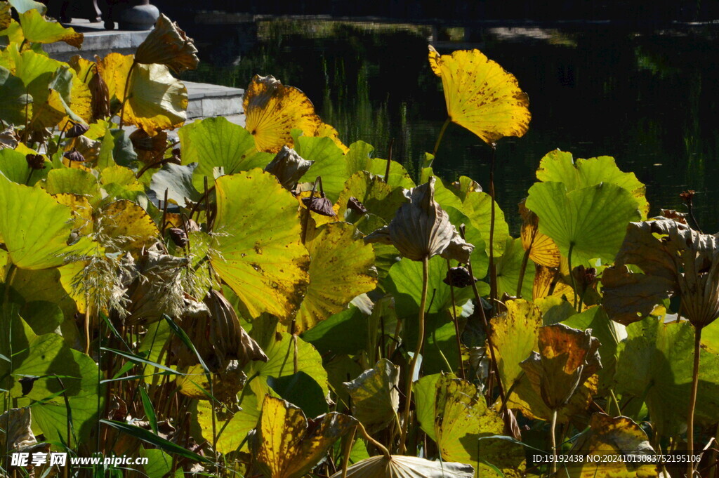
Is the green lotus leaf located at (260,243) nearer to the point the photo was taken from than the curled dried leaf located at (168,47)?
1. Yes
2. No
1.
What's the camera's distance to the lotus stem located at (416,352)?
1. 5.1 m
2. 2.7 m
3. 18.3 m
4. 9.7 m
2.
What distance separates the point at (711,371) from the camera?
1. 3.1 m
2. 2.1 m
1.
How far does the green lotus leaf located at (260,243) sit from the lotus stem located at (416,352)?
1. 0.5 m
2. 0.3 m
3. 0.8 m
1.
